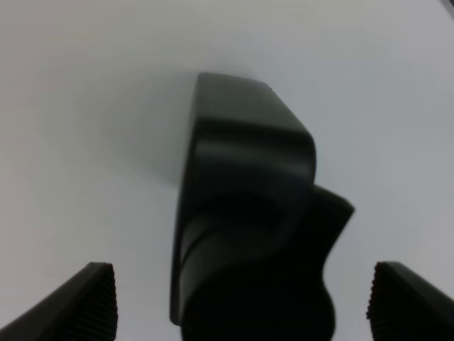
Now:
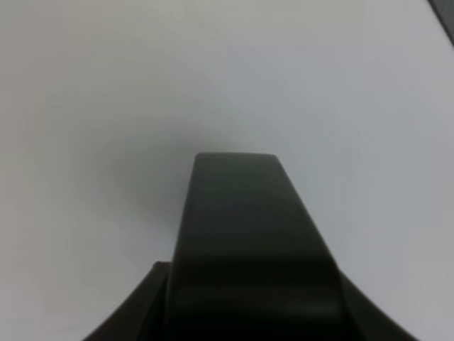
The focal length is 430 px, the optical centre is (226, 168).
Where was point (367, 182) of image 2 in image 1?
[346, 122]
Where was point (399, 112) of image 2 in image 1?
[367, 41]
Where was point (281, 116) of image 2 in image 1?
[242, 66]
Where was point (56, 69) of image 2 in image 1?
[9, 54]
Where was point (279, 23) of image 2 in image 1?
out of view
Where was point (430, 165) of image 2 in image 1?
[411, 93]
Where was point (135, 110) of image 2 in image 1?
[94, 83]
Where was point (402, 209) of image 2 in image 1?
[388, 144]
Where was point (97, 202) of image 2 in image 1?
[77, 179]
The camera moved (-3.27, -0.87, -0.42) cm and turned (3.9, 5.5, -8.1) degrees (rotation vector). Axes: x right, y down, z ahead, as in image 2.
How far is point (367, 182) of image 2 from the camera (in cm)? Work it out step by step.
In image 1: (346, 122)
Lens distortion: small
Without the rotation = (346, 122) rotated by (-3.9, -5.5, 8.1) degrees = (305, 166)
Disparity in x = 305 - 367 = -62 px
Pixels from centre = 305 - 226 = 79 px
Depth = (focal length · move right - pixels from centre · move ahead) / disparity = (430 · (-3.27) - 79 · (-0.42)) / (-62) = (-1406.1 - (-33.18)) / (-62) = -1372.92 / (-62) = 22.1 cm
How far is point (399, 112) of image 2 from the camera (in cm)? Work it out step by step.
In image 1: (367, 41)
Lens distortion: small
Without the rotation = (367, 41) rotated by (-3.9, -5.5, 8.1) degrees = (334, 92)
Disparity in x = 334 - 399 = -65 px
Pixels from centre = 334 - 226 = 108 px
Depth = (focal length · move right - pixels from centre · move ahead) / disparity = (430 · (-3.27) - 108 · (-0.42)) / (-65) = (-1406.1 - (-45.36)) / (-65) = -1360.74 / (-65) = 20.9 cm
